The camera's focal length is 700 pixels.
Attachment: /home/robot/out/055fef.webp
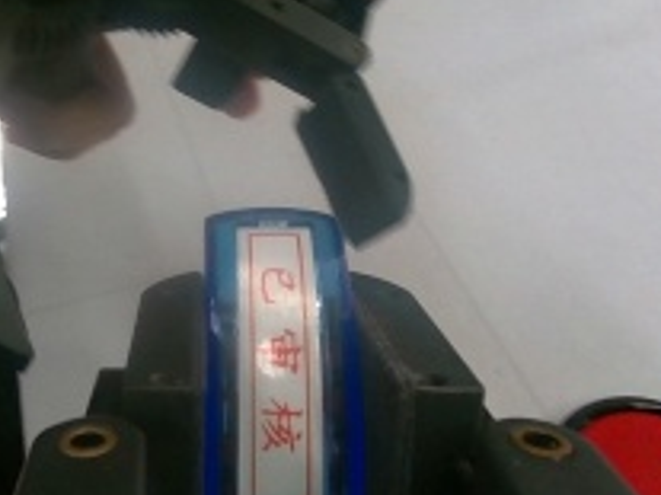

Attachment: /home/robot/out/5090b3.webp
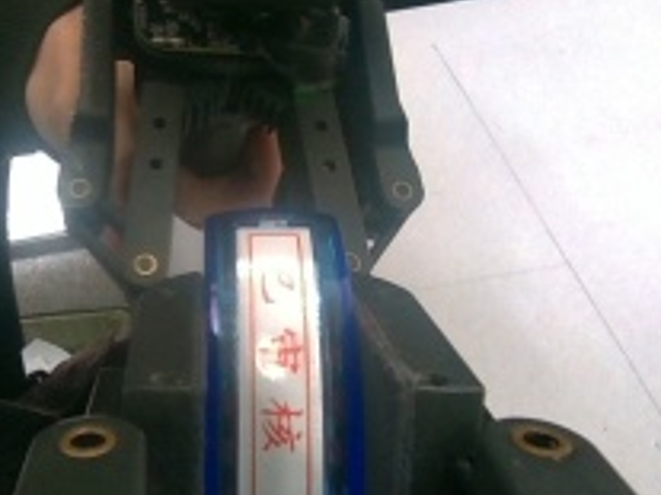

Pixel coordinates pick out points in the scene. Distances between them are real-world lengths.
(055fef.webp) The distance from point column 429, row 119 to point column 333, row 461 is 335 millimetres.
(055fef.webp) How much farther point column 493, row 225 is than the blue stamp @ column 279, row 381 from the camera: 262 millimetres.
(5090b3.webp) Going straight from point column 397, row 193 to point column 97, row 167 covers 69 millimetres.
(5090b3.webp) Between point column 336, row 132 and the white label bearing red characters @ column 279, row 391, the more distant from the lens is point column 336, row 132.
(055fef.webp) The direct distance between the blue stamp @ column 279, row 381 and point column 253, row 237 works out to 21 millimetres.
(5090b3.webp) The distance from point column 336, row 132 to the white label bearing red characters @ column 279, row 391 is 89 millimetres.
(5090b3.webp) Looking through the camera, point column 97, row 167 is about 149 millimetres away.
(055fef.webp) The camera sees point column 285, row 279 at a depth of 95 millimetres.
